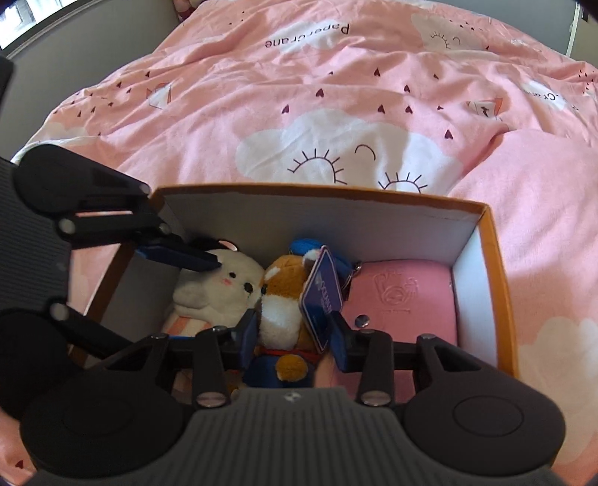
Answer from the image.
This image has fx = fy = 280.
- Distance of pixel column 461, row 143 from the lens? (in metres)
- about 0.249 m
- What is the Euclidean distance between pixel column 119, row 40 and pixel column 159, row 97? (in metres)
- about 1.362 m
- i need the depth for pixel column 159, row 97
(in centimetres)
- about 39.8 cm
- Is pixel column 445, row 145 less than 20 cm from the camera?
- nope
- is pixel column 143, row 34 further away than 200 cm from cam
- nope
